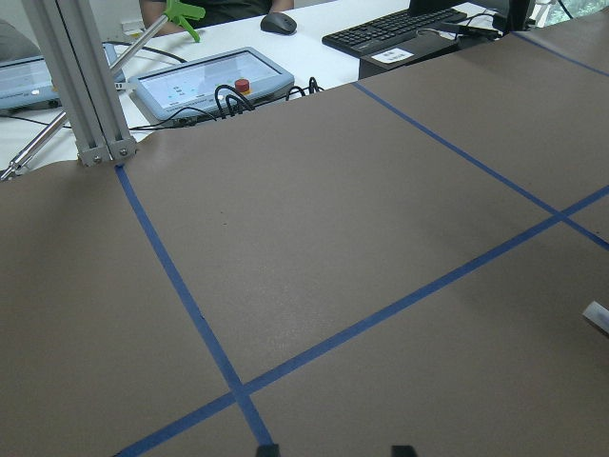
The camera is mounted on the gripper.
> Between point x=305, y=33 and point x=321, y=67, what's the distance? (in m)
About 0.222m apart.
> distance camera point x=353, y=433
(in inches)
Around 12.6in.
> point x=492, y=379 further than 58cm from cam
No
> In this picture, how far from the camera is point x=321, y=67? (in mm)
Depth: 1026mm.
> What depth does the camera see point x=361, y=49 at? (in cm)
Roughly 106.3cm from the viewpoint.
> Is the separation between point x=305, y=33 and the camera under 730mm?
No
